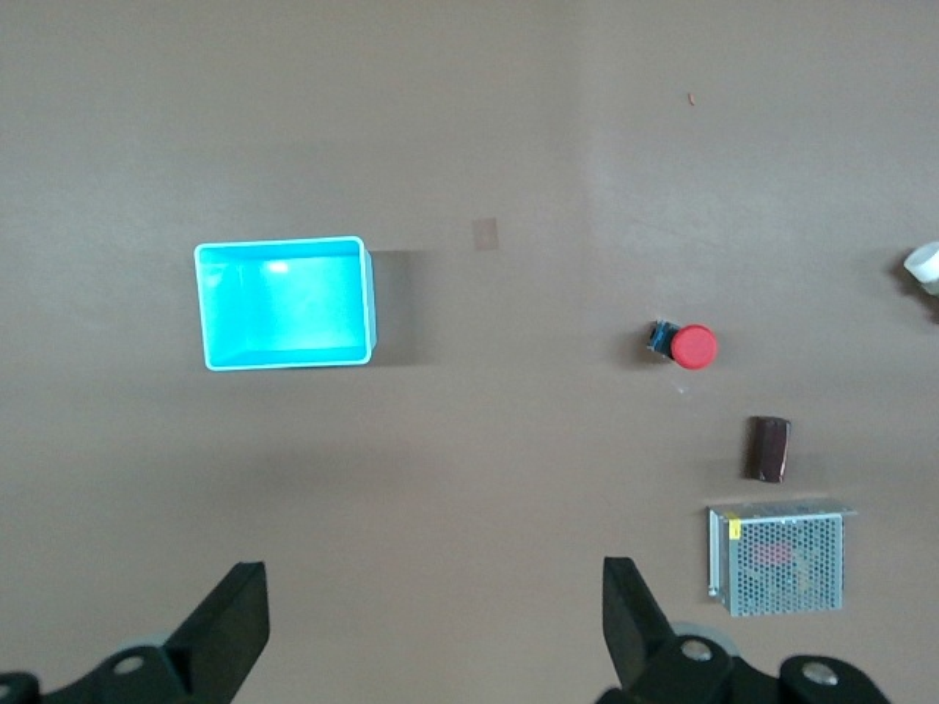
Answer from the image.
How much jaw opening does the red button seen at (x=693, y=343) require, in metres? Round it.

Roughly 0.04 metres.

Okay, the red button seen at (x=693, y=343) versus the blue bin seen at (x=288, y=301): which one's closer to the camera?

That would be the red button.

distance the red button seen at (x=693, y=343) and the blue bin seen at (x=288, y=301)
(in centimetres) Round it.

Roughly 38 centimetres.

